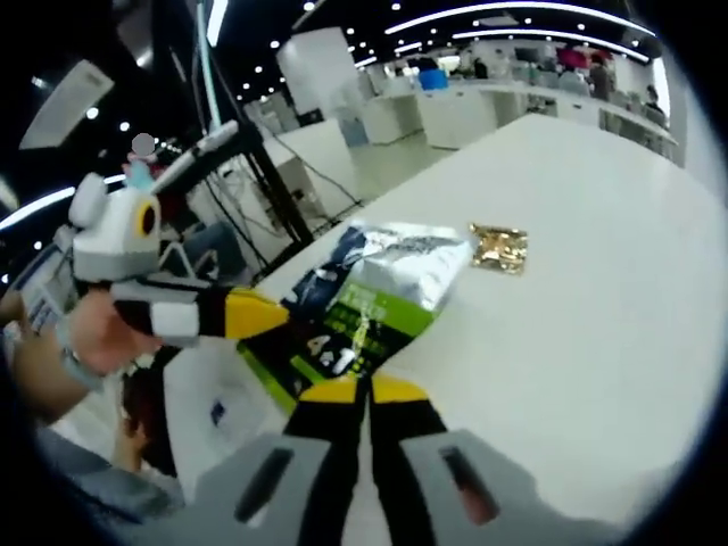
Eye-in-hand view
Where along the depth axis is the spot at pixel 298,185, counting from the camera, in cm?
approx. 174.0 cm
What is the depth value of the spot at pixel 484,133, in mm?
approx. 1943 mm
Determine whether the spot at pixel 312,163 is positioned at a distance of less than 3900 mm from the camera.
yes
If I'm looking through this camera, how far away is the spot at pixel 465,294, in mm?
approx. 176 mm
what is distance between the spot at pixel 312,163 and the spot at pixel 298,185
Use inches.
approx. 8.3 in
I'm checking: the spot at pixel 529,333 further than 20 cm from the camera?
no
